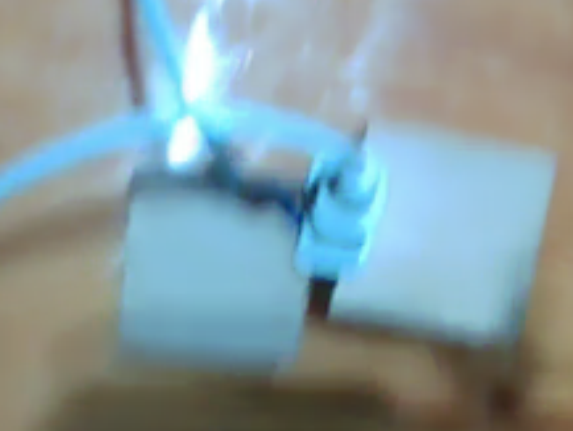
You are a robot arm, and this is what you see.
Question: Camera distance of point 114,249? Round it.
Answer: 14in, roughly.

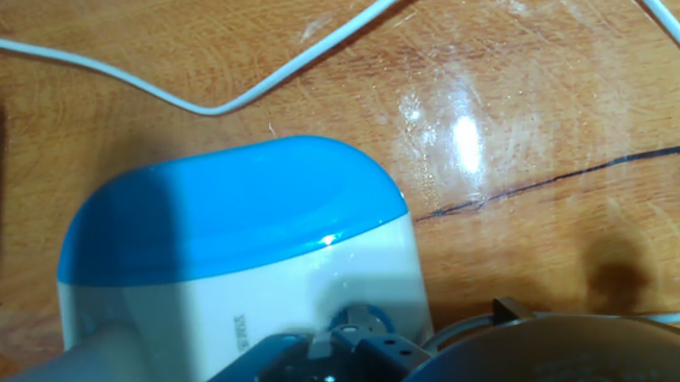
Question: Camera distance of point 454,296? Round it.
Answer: 9in, roughly.

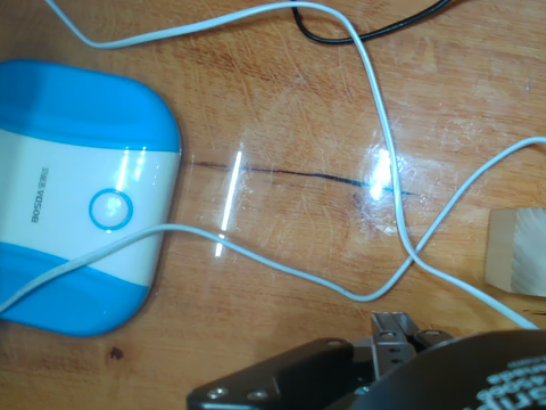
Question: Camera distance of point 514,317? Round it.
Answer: 11in, roughly.

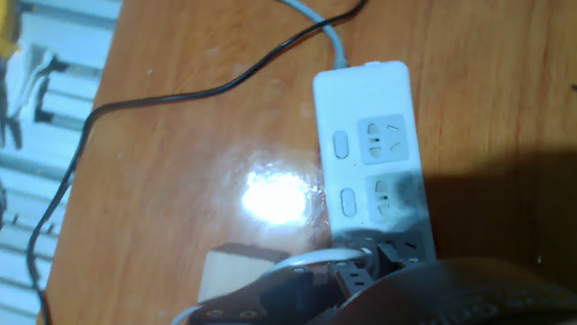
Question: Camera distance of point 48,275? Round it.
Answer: 14in, roughly.

